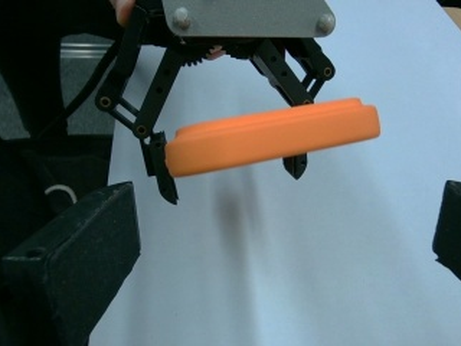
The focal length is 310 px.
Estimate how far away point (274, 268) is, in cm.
23.9
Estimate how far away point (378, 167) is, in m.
0.311
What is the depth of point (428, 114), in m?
0.370
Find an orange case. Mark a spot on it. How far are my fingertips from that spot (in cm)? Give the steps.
Where the fingertips would meet: pixel (282, 191), depth ≈ 11.2 cm
Orange case: pixel (231, 142), depth ≈ 9.5 cm
Ahead = object depth − fingertip depth = 9.5 − 11.2 = -1.7 cm
Right of the fingertips ≈ -1.7 cm
Down from the fingertips ≈ -1.6 cm
Total distance = √(ahead² + right² + down²) = √((-1.7)² + (-1.7)² + (-1.6)²) = 2.9 cm
